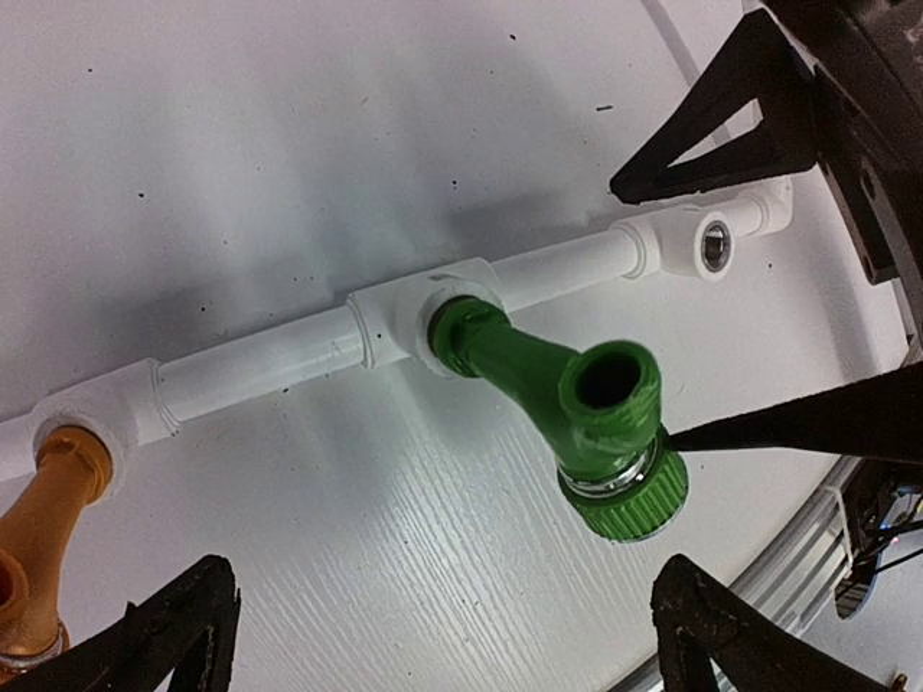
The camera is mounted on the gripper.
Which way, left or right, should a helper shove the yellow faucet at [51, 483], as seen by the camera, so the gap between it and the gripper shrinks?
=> Right.
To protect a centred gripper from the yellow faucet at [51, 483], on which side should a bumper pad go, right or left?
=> Left.
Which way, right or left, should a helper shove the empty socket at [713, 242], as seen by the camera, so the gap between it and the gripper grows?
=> Right.
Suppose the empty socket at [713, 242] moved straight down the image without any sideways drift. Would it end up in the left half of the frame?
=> No.
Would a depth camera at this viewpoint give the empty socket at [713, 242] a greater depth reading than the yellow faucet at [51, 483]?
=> Yes.
